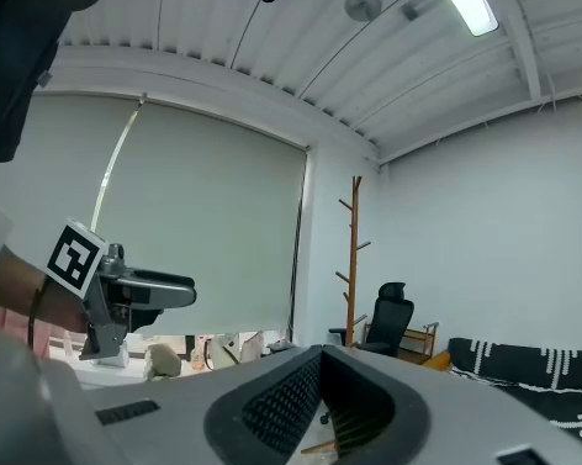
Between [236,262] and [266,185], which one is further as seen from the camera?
[266,185]

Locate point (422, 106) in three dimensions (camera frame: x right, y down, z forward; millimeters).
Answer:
(1321, -1415, 1534)

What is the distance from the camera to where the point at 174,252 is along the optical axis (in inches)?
57.86

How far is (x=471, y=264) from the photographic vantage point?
47.40 inches

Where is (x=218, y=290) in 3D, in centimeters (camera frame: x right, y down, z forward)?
(-63.7, 48.6, 155.4)

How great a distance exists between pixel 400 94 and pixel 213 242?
2301 mm

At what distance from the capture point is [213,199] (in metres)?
1.688

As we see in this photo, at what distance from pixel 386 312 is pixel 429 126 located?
6.986 ft

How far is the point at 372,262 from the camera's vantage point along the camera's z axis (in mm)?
2082

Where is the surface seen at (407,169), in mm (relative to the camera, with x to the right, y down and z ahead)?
(1465, -862, 2096)

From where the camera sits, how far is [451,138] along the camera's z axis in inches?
62.13

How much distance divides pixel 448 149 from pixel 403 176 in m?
0.648

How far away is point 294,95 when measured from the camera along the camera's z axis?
1.856 meters

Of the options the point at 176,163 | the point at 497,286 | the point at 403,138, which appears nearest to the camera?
the point at 497,286

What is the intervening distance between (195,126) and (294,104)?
1.009m

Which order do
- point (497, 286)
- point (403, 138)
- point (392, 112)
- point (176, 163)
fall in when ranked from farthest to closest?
point (403, 138) > point (392, 112) > point (176, 163) > point (497, 286)

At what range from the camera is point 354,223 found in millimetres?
960

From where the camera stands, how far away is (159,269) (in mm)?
1393

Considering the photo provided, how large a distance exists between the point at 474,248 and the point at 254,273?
6.847 ft

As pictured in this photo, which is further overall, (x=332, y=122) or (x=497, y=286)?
(x=332, y=122)

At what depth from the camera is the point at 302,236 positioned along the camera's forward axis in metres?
1.915

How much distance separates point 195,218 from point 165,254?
1.262 feet
